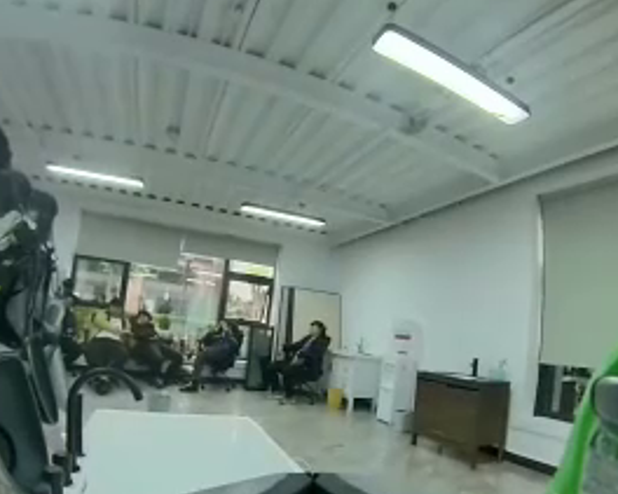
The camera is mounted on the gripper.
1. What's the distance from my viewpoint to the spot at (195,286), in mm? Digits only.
4762
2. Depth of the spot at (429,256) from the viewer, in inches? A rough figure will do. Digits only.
174
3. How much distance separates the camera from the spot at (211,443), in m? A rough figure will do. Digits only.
1.25
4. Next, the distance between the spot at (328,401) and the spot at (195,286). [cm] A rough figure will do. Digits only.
248
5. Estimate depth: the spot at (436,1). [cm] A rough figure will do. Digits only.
182
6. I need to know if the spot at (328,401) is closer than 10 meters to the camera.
Yes
